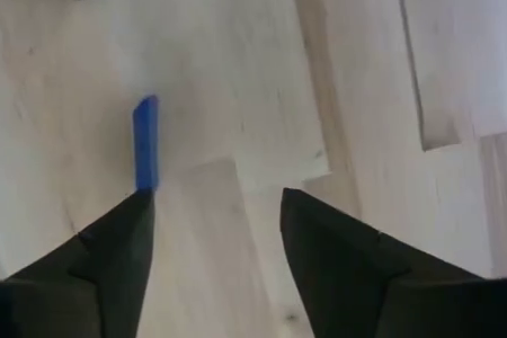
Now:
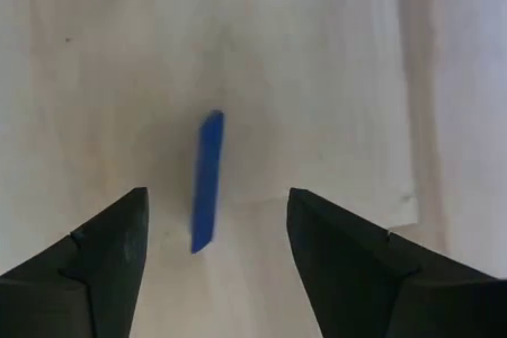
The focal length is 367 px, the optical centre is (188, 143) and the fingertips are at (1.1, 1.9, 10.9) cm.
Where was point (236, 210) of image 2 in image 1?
[177, 176]
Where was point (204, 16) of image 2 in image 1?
[134, 21]
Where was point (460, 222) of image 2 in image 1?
[367, 171]
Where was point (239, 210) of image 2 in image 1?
[180, 176]
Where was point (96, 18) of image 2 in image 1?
[50, 31]
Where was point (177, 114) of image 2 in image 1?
[121, 100]
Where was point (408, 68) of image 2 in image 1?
[307, 44]
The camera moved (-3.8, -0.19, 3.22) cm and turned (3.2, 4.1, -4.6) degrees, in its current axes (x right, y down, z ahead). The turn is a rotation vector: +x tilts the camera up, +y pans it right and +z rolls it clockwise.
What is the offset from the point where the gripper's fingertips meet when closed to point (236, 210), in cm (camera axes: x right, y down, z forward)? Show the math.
Same point in image 1: (177, 176)
Lens distortion: small
With the camera's turn undone = (177, 176) rotated by (-3.2, -4.1, 4.6) degrees = (147, 195)
Shift in x = 147 − 236 = -89 px
Pixels from centre = 147 − 188 = -41 px
Depth = (focal length × move right − pixels from centre × move ahead) ÷ shift = (367 × (-3.8) − (-41) × 3.22) ÷ (-89) = (-1394.6 − (-132.02)) ÷ (-89) = -1262.58 ÷ (-89) = 14.2 cm
Right of the camera = (x − centre x) × depth ÷ focal length = (236 − 188) × 14.2 ÷ 367 = 1.9 cm
Down from the camera = (y − centre y) × depth ÷ focal length = (210 − 143) × 14.2 ÷ 367 = 2.6 cm
From the fingertips = (right, down, depth) − fingertips = (1.9, 2.6, 14.2) − (1.1, 1.9, 10.9) = (0.8, 0.7, 3.3) cm
Between the fingers? no
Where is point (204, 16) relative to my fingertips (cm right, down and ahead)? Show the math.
Same point in image 1: (134, 21)
Lens distortion: small
With the camera's turn undone = (134, 21) rotated by (-3.2, -4.1, 4.6) degrees = (117, 37)
Shift in x = 117 − 204 = -87 px
Pixels from centre = 117 − 188 = -71 px
Depth = (focal length × move right − pixels from centre × move ahead) ÷ shift = (367 × (-3.8) − (-71) × 3.22) ÷ (-87) = (-1394.6 − (-228.62)) ÷ (-87) = -1165.98 ÷ (-87) = 13.4 cm
Right of the camera = (x − centre x) × depth ÷ focal length = (204 − 188) × 13.4 ÷ 367 = 0.6 cm
Down from the camera = (y − centre y) × depth ÷ focal length = (16 − 143) × 13.4 ÷ 367 = -4.6 cm
From the fingertips = (right, down, depth) − fingertips = (0.6, -4.6, 13.4) − (1.1, 1.9, 10.9) = (-0.5, -6.5, 2.5) cm
Between the fingers? no
